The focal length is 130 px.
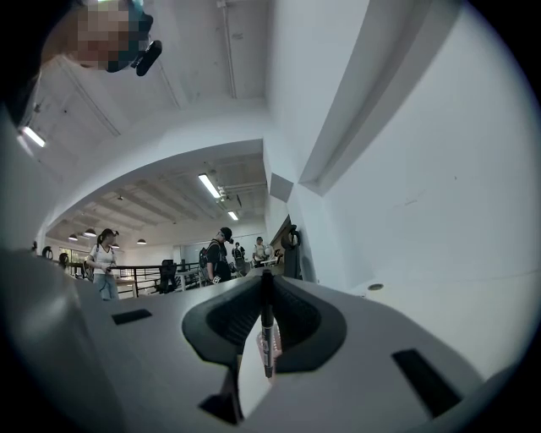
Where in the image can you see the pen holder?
[259,344]

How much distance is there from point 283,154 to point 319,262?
93.3cm

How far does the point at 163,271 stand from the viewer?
2.525 m

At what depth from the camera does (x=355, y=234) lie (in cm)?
63.6

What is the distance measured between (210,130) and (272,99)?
814 mm

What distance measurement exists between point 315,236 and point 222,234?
1.489 m

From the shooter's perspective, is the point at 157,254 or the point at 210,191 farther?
the point at 157,254

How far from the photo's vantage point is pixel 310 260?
85.1cm

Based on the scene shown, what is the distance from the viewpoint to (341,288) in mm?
747

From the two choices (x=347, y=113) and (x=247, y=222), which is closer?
(x=347, y=113)

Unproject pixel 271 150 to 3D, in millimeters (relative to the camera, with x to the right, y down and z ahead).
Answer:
(12, -572, 1090)

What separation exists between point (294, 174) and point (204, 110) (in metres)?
1.680

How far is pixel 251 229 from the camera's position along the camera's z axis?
4.807 metres

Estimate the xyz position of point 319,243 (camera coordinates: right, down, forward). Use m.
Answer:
(0.343, 0.209, 0.840)

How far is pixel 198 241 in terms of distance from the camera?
4579 millimetres

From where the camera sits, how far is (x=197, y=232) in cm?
467.6

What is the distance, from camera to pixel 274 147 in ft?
3.621

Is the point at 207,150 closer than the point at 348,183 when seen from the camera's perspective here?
No
